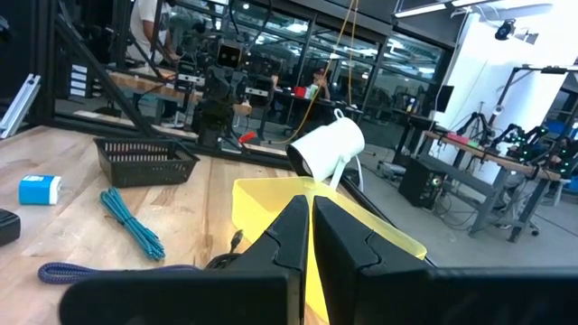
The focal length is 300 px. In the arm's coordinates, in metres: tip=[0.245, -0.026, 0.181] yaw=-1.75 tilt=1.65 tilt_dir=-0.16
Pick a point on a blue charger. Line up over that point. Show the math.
Blue charger: pixel (39, 188)
Spot straight below the gripper: below the image
Offset right in the image ≈ -0.303 m
Offset up in the image ≈ 0.255 m
Image right, in the arm's axes = (cos(yaw), sin(yaw)) = (cos(-1.75), sin(-1.75)) = (-0.178, -0.984)
Image up, in the arm's axes = (-sin(yaw), cos(yaw)) = (0.984, -0.178)
Move = offset right · image right + offset up · image up = -0.303 · (-0.178, -0.984) + 0.255 · (0.984, -0.178) = (0.305, 0.253) m
Goal = tip + move = (0.245, -0.026) + (0.305, 0.253) = (0.550, 0.227) m
Length of the move = √(0.305² + 0.253²) = 0.396 m
Already lined up (within 0.02 m)? 0.396 ≥ 0.02, so no
